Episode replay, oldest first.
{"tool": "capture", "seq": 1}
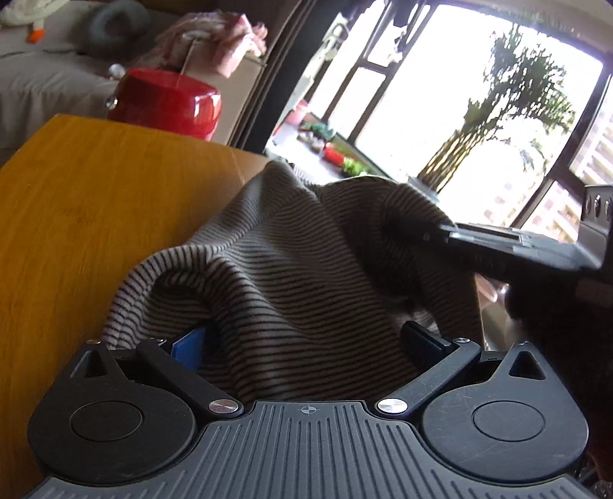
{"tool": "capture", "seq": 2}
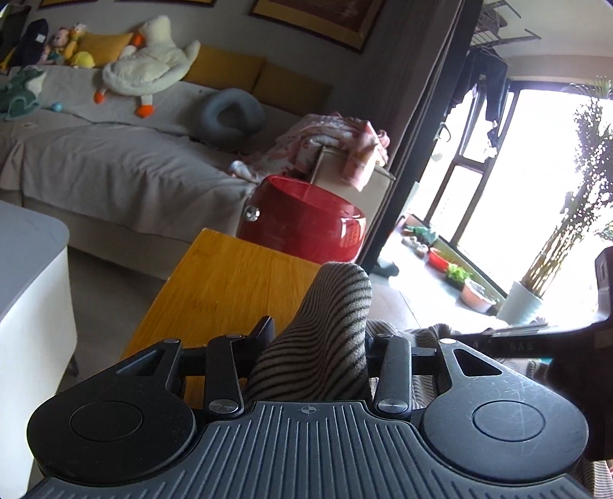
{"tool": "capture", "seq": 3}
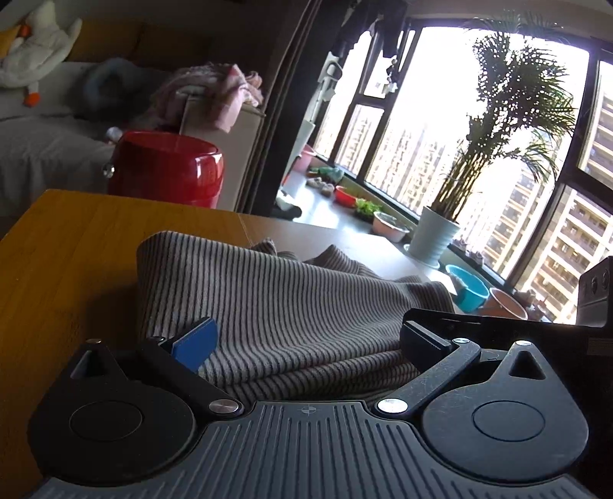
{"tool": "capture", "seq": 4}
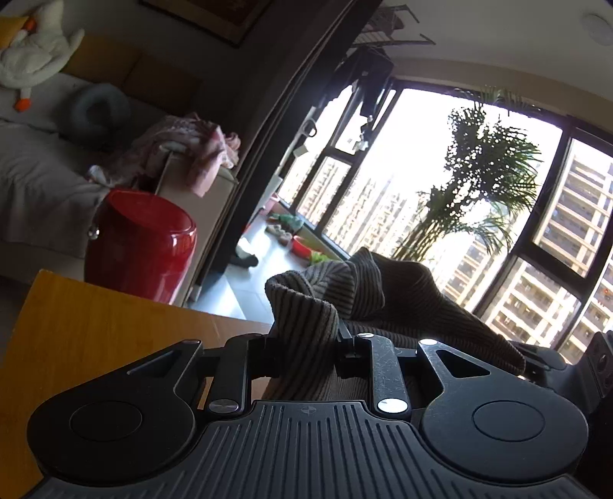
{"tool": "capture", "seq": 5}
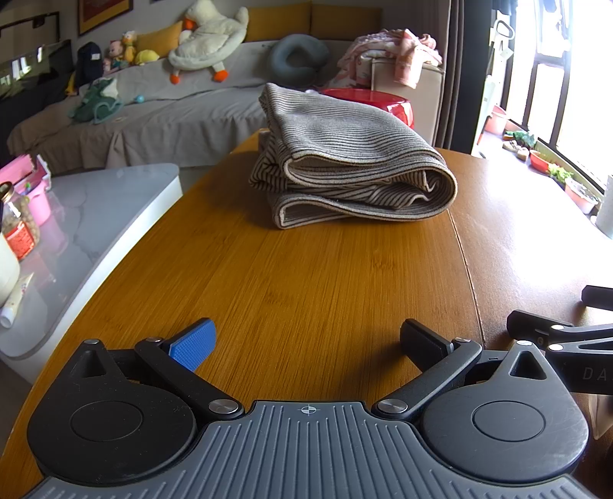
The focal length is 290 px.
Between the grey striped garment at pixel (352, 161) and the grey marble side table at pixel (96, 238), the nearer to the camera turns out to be the grey striped garment.
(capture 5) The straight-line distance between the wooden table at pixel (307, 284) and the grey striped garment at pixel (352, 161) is 0.3 ft.
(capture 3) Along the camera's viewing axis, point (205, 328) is 0.4 ft out.
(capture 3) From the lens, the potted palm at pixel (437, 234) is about 5.9 ft away.
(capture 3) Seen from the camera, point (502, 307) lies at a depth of 4.1 ft.
